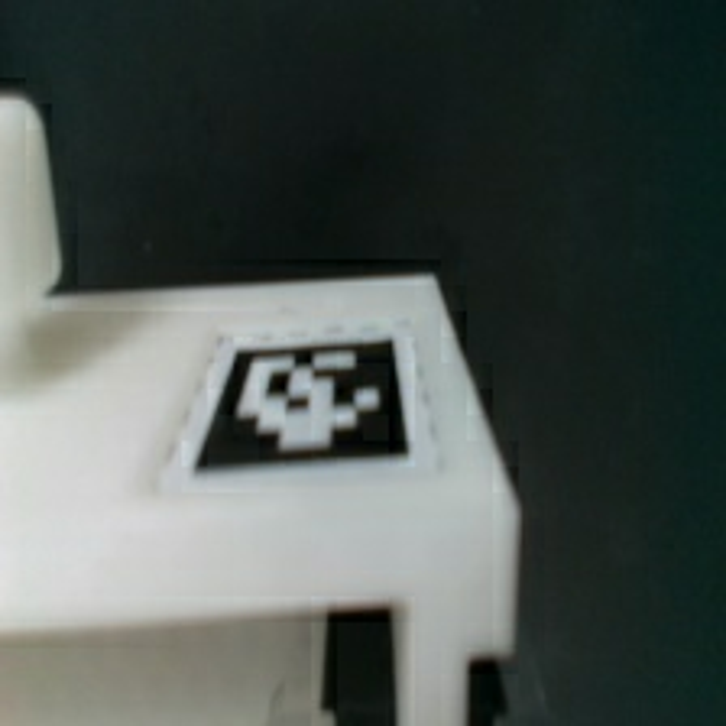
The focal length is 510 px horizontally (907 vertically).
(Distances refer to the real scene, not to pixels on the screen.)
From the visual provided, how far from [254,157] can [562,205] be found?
0.077 metres

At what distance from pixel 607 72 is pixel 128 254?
0.397 ft

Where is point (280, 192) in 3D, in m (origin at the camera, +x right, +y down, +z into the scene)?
(-0.022, -0.023, 0.127)

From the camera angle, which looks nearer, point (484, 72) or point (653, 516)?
point (484, 72)

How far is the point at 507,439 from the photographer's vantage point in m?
0.141

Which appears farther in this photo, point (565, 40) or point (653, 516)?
point (653, 516)

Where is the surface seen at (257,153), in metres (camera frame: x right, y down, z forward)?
(-0.027, -0.028, 0.126)

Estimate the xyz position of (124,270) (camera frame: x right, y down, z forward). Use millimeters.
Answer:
(-61, -12, 130)

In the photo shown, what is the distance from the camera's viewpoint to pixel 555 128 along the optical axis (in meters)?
0.127

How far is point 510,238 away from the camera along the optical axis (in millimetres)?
131

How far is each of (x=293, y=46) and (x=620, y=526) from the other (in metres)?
0.116

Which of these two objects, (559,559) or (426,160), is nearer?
(426,160)

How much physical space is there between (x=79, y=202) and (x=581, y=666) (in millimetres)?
157

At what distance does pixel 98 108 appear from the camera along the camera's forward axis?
123mm

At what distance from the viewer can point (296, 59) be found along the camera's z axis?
0.401 ft

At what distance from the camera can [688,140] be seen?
128 mm

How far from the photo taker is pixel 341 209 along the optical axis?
5.06 inches

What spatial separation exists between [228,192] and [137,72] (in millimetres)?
25

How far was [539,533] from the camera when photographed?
0.146m

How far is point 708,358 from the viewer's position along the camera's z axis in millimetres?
139
